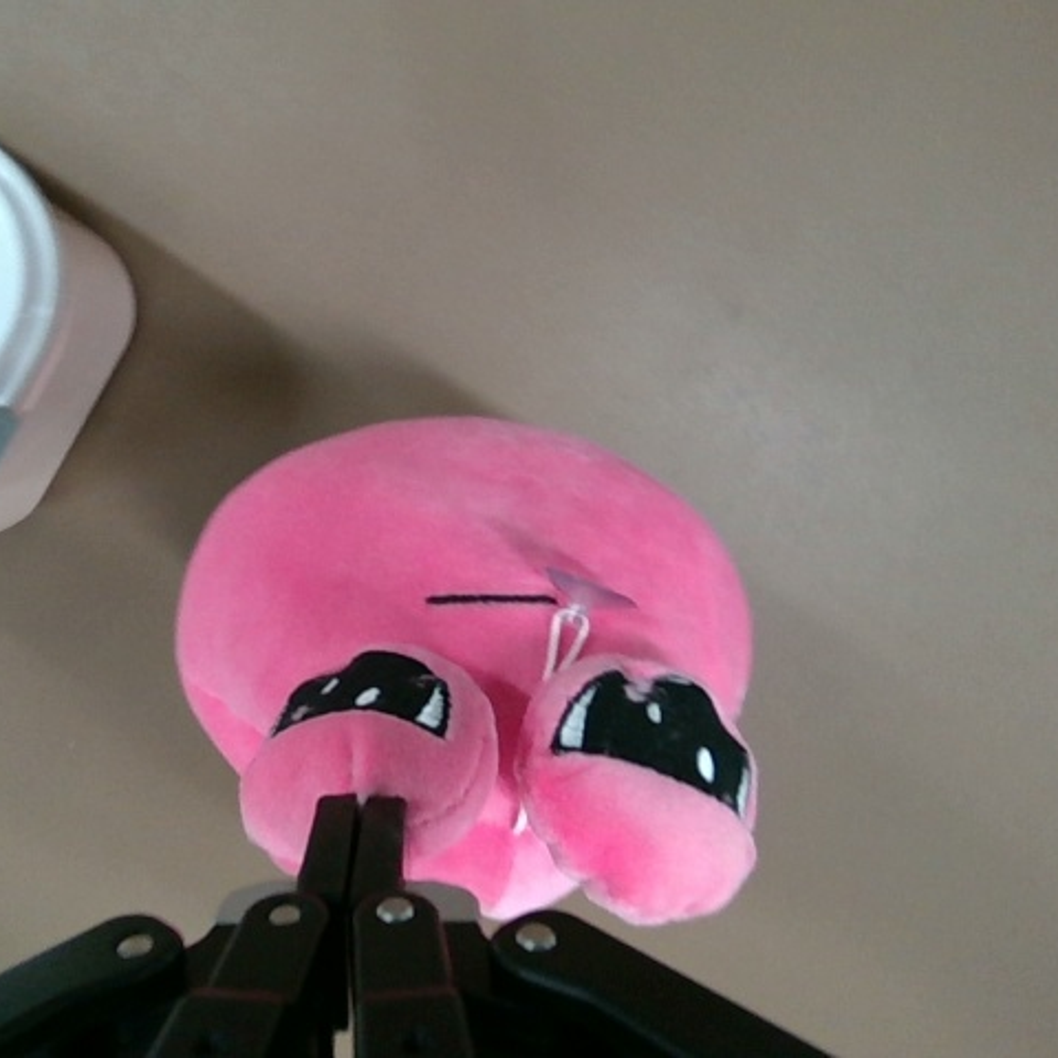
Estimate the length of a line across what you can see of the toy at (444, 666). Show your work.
True span ≈ 15.1 cm
Edges: (178, 657), (750, 678)
Span in the image = √((750 - 178)² + (678 - 657)²) = 572 px
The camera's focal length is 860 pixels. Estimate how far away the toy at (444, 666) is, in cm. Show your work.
Distance = focal length · true span / span in the image = 860 · 15.1 / 572 = 22.7 cm
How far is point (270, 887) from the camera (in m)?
0.125
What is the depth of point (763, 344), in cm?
46.0
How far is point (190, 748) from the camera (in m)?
0.552
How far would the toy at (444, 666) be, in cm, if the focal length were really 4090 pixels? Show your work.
Distance = focal length · true span / span in the image = 4090 · 15.1 / 572 = 108.0 cm
